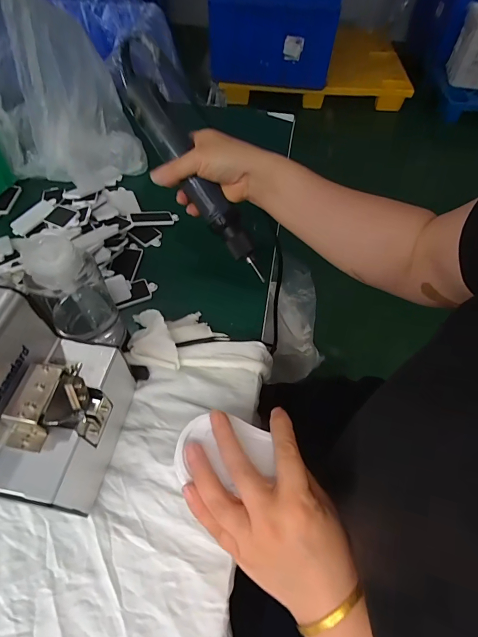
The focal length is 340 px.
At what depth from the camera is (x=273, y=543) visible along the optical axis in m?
0.241

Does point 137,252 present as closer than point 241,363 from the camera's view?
No

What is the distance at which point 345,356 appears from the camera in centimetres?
120.1

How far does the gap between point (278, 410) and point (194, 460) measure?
8.4 centimetres

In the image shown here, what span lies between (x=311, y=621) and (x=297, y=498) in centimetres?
8.1

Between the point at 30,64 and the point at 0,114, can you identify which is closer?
the point at 30,64

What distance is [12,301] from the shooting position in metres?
0.251

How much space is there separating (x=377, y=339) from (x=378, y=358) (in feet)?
0.214

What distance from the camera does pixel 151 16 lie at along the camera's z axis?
956 mm

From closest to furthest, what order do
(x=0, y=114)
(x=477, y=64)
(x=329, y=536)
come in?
(x=329, y=536) → (x=0, y=114) → (x=477, y=64)

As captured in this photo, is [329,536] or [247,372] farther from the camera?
[247,372]

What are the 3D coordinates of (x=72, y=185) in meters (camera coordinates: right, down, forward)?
(-0.247, -0.197, 0.512)

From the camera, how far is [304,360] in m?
0.987

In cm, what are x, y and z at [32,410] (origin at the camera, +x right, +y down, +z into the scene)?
(-14.7, 6.5, 24.5)

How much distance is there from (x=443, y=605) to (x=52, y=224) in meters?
0.525

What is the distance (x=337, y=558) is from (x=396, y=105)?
231.5 cm

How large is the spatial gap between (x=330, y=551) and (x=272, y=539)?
40 millimetres

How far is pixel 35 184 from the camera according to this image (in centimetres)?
53.5

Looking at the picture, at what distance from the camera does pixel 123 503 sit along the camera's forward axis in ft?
0.987

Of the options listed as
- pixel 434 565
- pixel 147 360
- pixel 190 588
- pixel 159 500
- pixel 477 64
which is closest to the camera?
pixel 434 565

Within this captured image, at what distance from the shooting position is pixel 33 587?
0.267 m

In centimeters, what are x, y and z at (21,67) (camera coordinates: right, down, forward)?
(-26.9, -31.1, 42.7)

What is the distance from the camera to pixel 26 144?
1.693 ft
